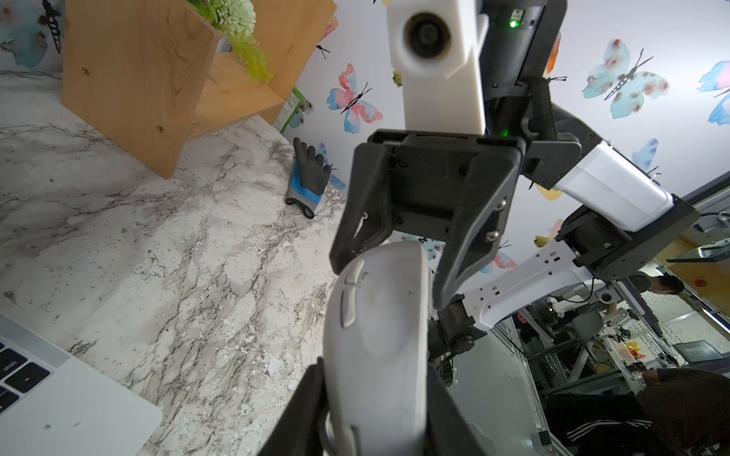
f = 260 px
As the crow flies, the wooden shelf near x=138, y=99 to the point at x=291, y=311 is 13.2 in.
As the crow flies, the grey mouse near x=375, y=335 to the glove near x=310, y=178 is 22.6 in.
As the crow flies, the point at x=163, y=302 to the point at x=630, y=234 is 22.4 in.
